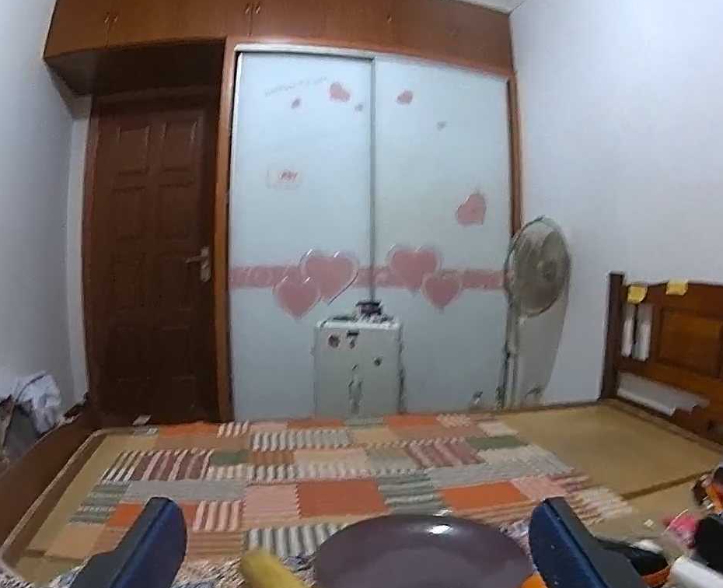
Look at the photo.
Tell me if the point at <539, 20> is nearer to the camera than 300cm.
Yes.
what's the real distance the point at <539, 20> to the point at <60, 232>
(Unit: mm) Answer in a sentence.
The point at <539, 20> and the point at <60, 232> sit about 2919mm from each other.
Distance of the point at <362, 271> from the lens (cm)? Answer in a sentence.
From where the picture was taken, the point at <362, 271> is about 233.8cm away.
